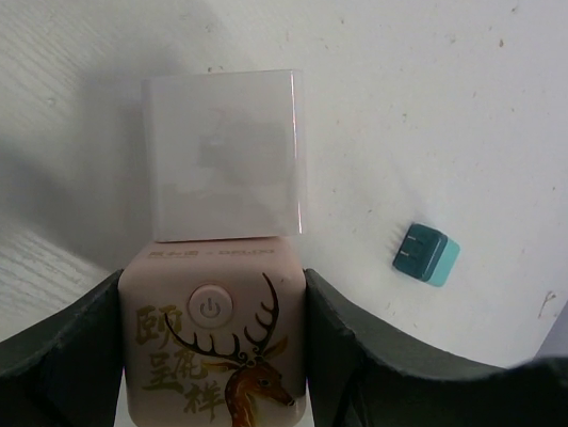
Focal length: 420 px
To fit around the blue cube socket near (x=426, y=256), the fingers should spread 4.6 centimetres.
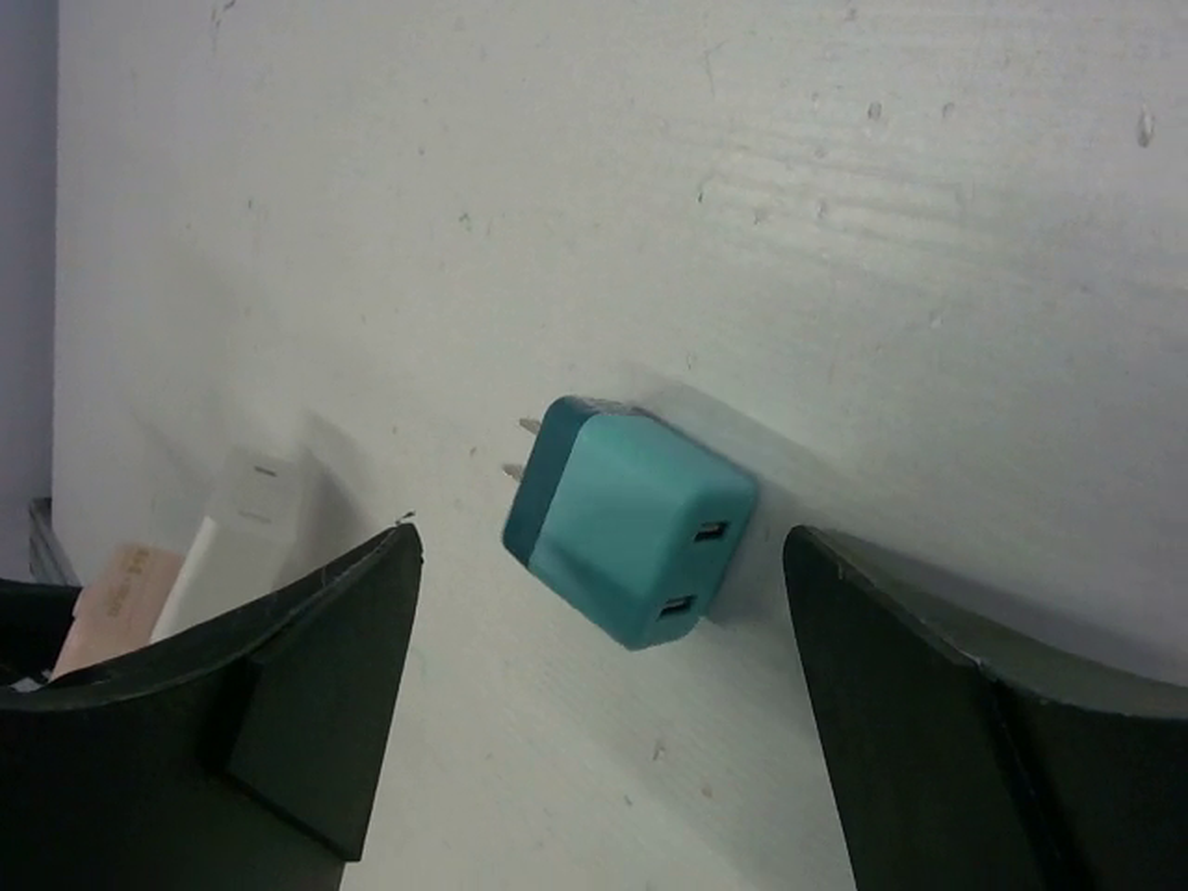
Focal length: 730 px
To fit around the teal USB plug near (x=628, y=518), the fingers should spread 5.0 centimetres.
